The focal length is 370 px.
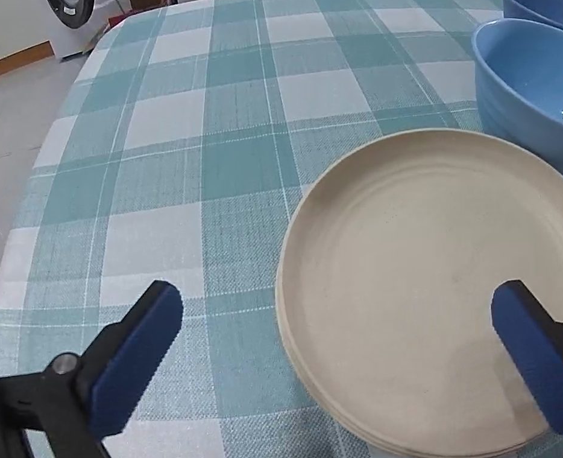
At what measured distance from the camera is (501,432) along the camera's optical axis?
0.459ft

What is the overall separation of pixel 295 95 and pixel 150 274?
0.679 ft

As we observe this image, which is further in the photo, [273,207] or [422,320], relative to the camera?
[273,207]

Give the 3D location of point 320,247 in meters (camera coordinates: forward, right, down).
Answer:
(0.215, 0.022, 0.011)

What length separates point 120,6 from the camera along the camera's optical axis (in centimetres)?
119.9

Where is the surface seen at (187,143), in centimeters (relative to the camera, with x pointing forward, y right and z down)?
(30.5, -8.2, -7.1)

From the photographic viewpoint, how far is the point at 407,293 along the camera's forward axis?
0.20m

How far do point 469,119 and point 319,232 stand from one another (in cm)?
19.4

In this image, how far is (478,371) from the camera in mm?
169

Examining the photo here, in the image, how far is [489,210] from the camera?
0.22 meters

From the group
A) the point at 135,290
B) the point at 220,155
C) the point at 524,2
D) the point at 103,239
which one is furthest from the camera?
the point at 524,2

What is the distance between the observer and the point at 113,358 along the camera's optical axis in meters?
0.08

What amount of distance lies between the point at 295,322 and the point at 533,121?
0.600ft

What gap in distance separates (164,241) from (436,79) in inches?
11.82

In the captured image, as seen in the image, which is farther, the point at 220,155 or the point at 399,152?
the point at 220,155

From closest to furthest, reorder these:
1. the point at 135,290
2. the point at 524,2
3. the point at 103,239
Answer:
1. the point at 135,290
2. the point at 103,239
3. the point at 524,2

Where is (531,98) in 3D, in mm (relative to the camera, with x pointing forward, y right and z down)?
(275, 235, -119)

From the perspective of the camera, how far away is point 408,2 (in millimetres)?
444

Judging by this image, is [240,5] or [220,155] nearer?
[220,155]

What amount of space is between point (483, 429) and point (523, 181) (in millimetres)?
166

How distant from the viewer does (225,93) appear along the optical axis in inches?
13.42

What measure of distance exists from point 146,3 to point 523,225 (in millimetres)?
1502

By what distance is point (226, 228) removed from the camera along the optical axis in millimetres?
254
